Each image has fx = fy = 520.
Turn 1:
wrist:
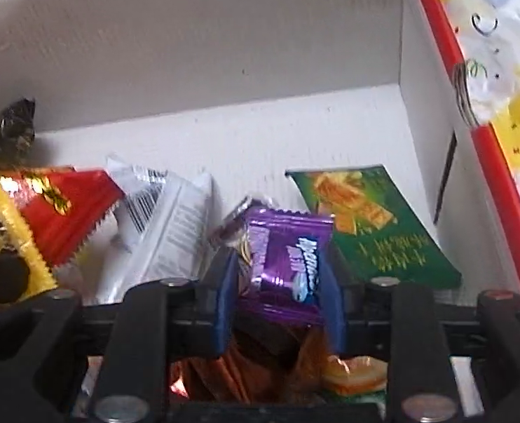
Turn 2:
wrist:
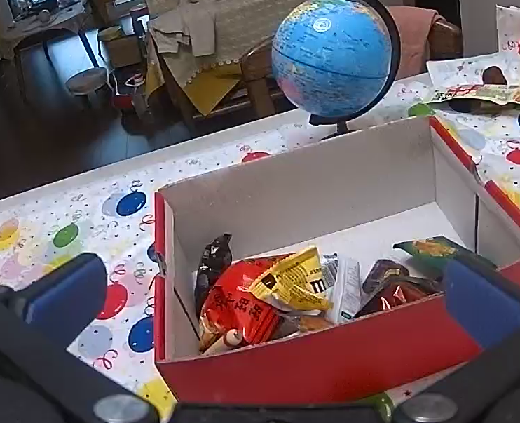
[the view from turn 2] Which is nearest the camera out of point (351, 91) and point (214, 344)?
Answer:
point (214, 344)
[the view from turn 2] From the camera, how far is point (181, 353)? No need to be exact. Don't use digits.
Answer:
three hundred eighty-three millimetres
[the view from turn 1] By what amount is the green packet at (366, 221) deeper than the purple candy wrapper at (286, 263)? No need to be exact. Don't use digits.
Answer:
seventy-six millimetres
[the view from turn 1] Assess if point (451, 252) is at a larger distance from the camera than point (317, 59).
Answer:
no
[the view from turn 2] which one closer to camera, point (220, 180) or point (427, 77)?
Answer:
point (220, 180)
